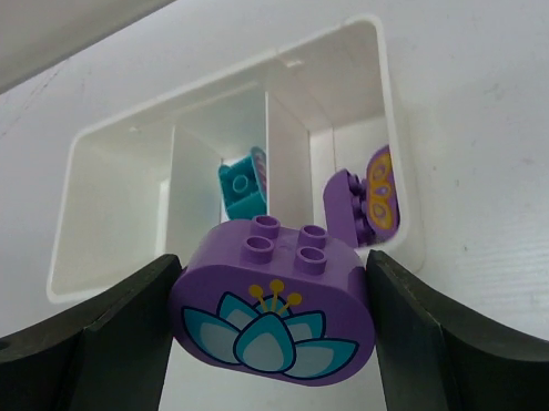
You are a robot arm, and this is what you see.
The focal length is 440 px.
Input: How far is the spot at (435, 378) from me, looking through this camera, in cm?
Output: 7.8cm
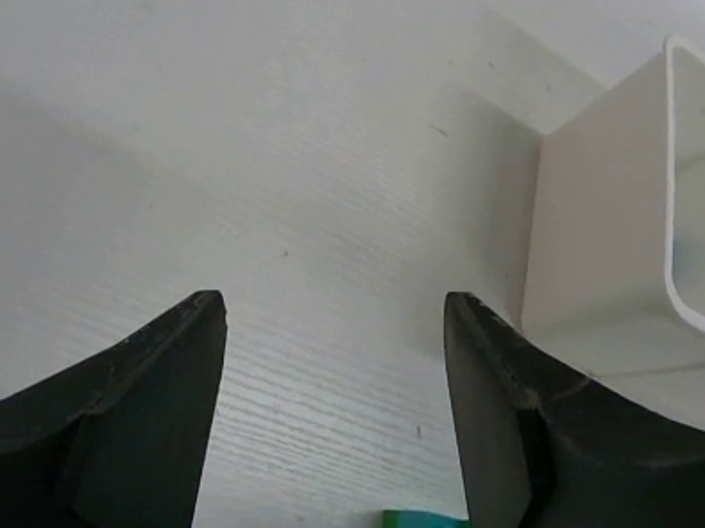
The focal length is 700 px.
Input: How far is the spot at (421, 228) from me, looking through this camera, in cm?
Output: 32.6cm
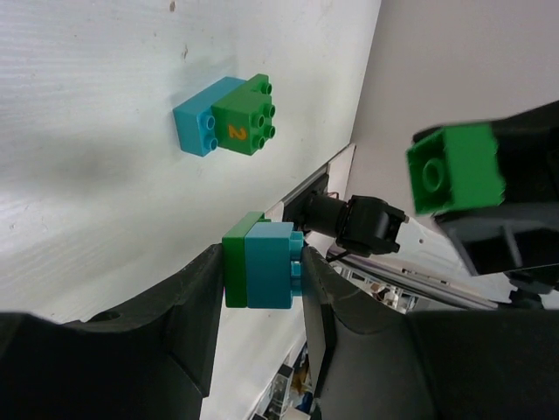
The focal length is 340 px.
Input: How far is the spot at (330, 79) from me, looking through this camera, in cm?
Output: 49.8cm
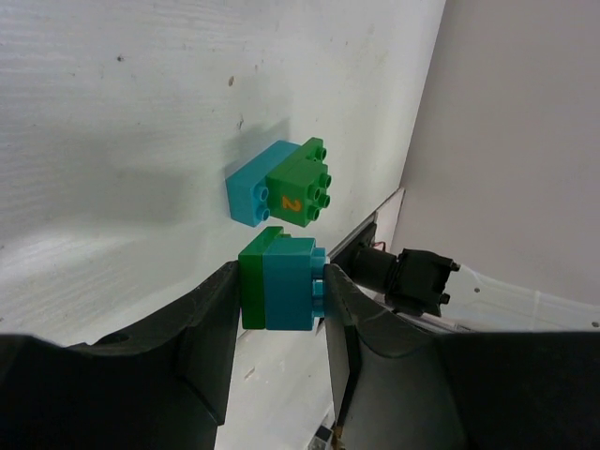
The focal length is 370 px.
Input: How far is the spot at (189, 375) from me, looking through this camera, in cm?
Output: 7.4cm
